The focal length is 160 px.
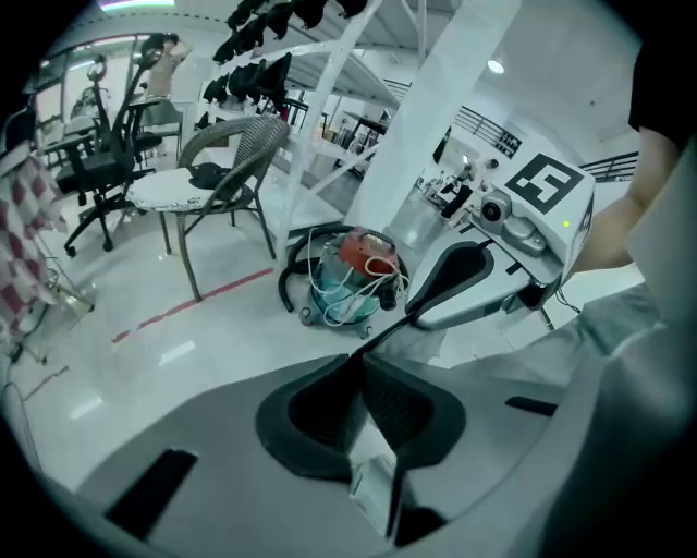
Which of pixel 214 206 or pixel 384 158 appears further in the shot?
pixel 384 158

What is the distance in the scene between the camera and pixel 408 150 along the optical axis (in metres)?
0.68

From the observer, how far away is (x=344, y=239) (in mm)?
585

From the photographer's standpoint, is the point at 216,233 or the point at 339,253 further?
the point at 216,233

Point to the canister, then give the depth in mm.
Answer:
(351, 271), 536 mm

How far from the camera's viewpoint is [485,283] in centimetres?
11.5

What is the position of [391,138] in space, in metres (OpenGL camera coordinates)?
(0.212, 0.701, -0.682)

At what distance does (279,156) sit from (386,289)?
1798 millimetres

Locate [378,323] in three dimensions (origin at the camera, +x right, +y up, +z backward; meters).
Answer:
(0.145, -0.237, -0.814)

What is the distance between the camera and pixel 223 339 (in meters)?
0.53

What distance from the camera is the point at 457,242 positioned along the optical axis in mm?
153

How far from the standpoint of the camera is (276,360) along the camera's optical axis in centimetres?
57.5

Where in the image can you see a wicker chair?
(212, 165)

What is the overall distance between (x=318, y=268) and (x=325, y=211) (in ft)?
2.20

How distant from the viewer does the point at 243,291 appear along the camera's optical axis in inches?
27.51

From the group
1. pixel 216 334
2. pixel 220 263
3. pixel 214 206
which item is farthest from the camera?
pixel 220 263

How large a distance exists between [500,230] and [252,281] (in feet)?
2.93

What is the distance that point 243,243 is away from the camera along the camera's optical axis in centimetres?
88.1

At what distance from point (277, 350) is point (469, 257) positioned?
693 mm
